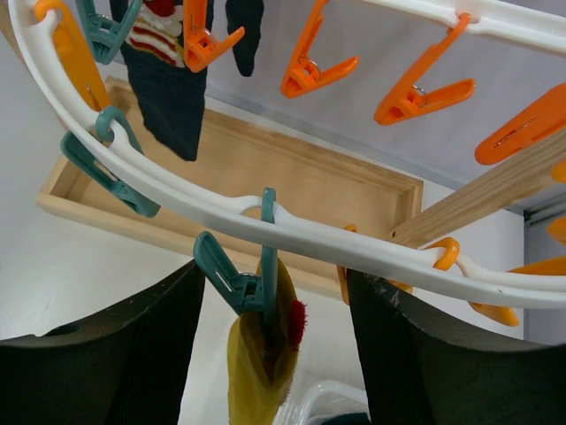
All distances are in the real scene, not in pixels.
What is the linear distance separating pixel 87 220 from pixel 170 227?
0.377ft

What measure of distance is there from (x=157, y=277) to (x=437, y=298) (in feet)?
1.524

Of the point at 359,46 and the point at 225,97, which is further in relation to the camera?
the point at 225,97

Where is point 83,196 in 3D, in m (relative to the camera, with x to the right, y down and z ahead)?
(-0.309, -0.030, 0.533)

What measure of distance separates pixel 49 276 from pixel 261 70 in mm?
463

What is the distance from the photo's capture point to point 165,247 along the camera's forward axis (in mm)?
525

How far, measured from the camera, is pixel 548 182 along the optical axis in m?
0.318

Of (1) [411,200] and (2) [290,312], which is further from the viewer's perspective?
(1) [411,200]

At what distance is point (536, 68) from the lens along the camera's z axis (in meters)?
0.465

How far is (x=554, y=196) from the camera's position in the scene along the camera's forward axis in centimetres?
67.1

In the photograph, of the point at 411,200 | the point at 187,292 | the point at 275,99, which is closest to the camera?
the point at 187,292

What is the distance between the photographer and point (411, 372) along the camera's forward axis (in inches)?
3.04

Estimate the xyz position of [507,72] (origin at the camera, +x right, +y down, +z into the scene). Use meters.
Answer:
(0.315, -0.201, 0.481)

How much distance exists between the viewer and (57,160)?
1.797 ft

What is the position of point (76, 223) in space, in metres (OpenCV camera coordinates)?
(-0.312, 0.012, 0.519)

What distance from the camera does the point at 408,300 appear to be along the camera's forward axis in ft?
0.318

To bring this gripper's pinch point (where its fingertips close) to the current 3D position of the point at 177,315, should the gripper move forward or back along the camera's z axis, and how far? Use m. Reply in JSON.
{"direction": "back", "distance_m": 0.041}

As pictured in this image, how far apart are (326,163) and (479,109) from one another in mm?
258

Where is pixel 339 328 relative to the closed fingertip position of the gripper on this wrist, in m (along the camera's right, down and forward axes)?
(0.092, 0.157, 0.396)

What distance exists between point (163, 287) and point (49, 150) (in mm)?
572

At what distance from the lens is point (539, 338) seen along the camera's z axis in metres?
0.621

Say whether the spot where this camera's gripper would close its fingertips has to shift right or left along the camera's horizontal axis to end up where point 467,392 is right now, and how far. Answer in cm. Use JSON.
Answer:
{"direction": "right", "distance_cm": 3.4}

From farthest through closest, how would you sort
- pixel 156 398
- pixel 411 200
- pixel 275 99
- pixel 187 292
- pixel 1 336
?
pixel 275 99 → pixel 411 200 → pixel 1 336 → pixel 187 292 → pixel 156 398

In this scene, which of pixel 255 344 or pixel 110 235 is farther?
pixel 110 235

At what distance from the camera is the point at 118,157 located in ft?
0.359

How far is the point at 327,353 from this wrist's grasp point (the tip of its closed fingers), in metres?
0.430

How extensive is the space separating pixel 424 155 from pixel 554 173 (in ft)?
1.249
